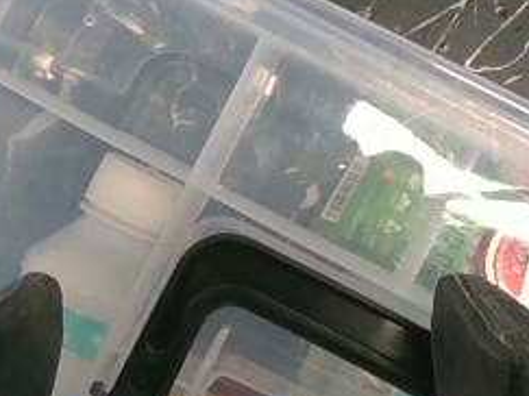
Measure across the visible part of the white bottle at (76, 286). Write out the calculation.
Physical size ≈ 2.2 cm
Opposite edges: (22, 265), (128, 306)
Size in the image = √((128 − 22)² + (306 − 265)²) = 114 px
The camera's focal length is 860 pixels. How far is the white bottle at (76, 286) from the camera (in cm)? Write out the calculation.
Distance = focal length × physical size ÷ size in the image = 860 × 2.2 ÷ 114 = 16.6 cm
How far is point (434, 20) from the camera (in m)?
0.286
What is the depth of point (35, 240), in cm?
16.2
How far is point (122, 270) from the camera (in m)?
0.161
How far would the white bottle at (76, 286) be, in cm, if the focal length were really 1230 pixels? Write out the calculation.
Distance = focal length × physical size ÷ size in the image = 1230 × 2.2 ÷ 114 = 23.7 cm
